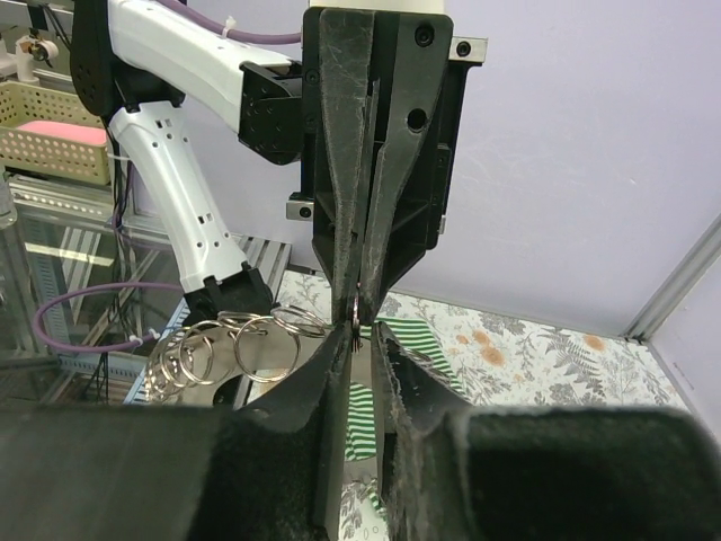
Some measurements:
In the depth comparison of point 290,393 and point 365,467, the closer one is point 290,393.
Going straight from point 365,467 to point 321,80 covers 43 centimetres.
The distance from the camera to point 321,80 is 17 centimetres.
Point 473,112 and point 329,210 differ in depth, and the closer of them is point 329,210.
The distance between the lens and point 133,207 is 77 centimetres.
